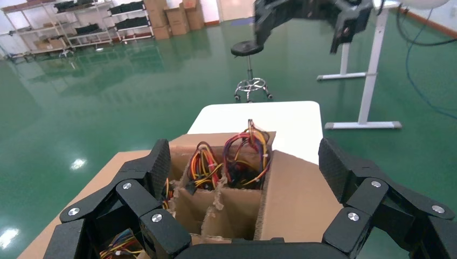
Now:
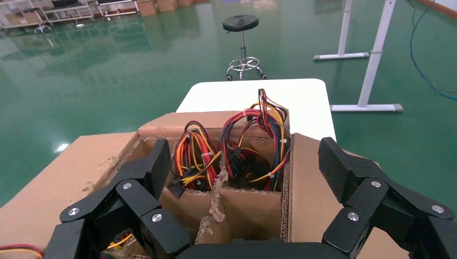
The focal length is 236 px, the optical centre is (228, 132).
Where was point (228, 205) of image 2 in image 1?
[226, 201]
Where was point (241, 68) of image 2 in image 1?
[248, 89]
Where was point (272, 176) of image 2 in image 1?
[258, 180]
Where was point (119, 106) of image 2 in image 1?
[135, 124]
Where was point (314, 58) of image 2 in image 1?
[317, 78]
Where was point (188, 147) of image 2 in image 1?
[199, 160]
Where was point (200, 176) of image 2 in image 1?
[207, 180]
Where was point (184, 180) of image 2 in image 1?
[195, 182]
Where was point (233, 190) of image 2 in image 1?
[229, 189]
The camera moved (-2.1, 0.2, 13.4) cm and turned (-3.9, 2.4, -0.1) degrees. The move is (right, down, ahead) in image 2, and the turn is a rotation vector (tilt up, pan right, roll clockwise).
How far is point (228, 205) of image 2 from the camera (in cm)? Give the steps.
In image 1: (226, 201)
Lens distortion: small
Without the rotation = (226, 201) rotated by (3.9, -2.4, 0.1) degrees = (216, 184)
Disparity in y = 184 − 205 = -21 px
Pixels from centre = 184 − 132 = 52 px
Depth = (focal length × move down − pixels from centre × move ahead) / disparity = (236 × 0.2 − 52 × 13.4) / (-21) = (47.2 − 696.8) / (-21) = -649.6 / (-21) = 30.9 cm
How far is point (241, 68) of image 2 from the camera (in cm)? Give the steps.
In image 1: (248, 89)
Lens distortion: small
Without the rotation = (248, 89) rotated by (3.9, -2.4, 0.1) degrees = (238, 72)
Disparity in y = 72 − 68 = 4 px, too small to triangulate
Estimated depth ≈ 224.5 cm
